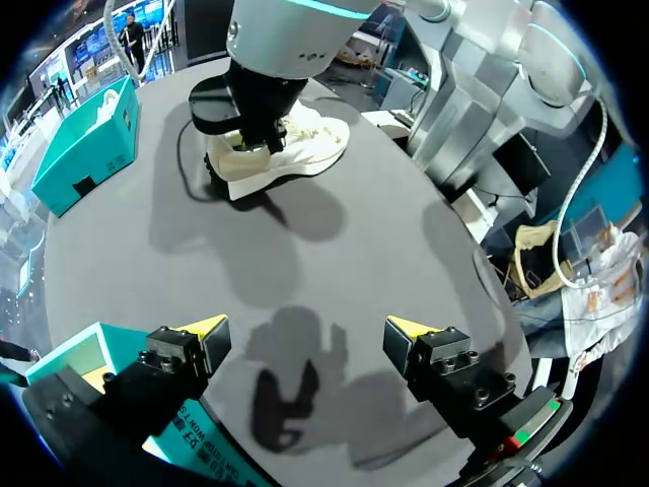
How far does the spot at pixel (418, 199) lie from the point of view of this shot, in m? about 0.420 meters
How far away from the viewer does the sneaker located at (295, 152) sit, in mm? about 327 millimeters
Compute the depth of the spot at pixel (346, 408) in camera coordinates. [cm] about 23.4 centimeters
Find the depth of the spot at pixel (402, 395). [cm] about 25.1 centimeters
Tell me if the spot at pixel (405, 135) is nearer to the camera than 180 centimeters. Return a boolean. true
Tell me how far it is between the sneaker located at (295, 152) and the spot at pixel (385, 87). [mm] about 2547 millimeters
